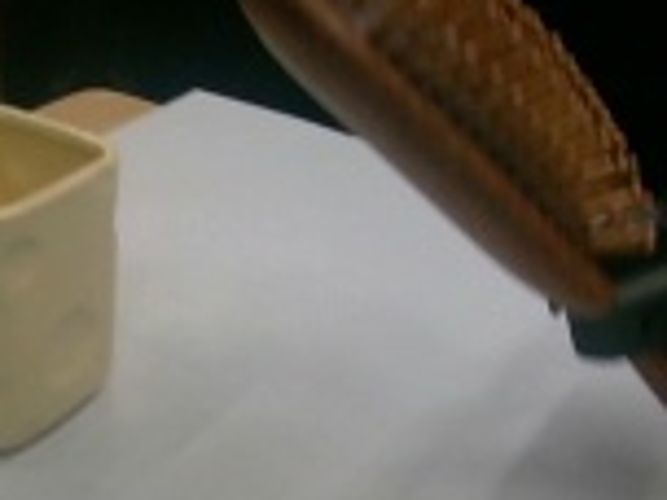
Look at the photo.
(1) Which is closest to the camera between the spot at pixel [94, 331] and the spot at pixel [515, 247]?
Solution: the spot at pixel [515, 247]
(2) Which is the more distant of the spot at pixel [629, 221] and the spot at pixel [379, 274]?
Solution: the spot at pixel [379, 274]
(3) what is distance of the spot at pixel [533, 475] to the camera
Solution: 40.2 cm
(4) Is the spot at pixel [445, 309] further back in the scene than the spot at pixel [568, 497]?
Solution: yes
